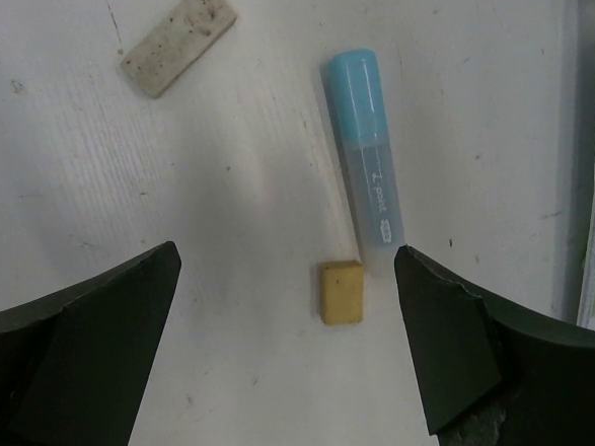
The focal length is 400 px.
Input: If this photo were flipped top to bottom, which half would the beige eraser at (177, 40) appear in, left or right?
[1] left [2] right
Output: [1]
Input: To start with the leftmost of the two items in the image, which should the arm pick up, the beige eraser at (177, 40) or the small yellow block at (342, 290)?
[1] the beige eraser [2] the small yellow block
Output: [1]
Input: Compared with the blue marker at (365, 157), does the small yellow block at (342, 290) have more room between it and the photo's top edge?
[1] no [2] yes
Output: [2]
